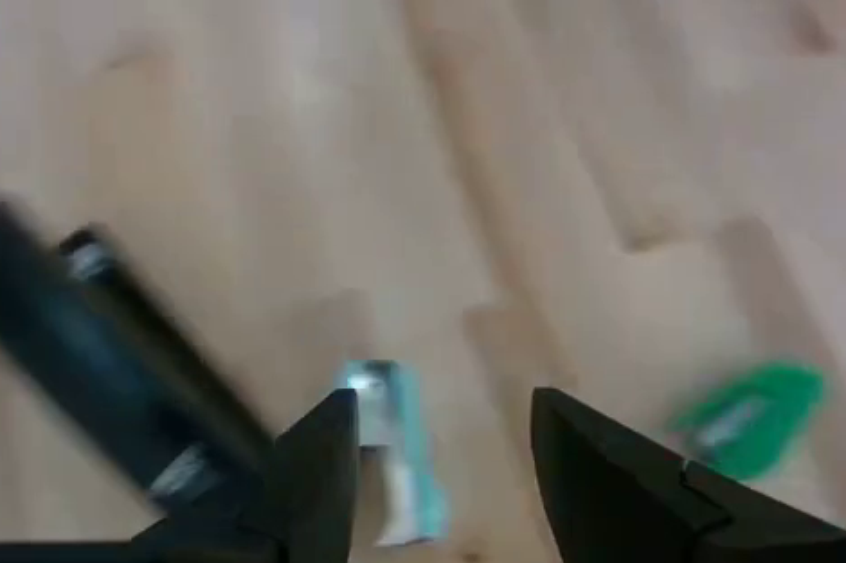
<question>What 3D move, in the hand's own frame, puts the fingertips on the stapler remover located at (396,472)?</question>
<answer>12 mm to the left, 37 mm down, 37 mm forward</answer>
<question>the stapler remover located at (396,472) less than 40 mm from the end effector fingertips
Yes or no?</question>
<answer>no</answer>
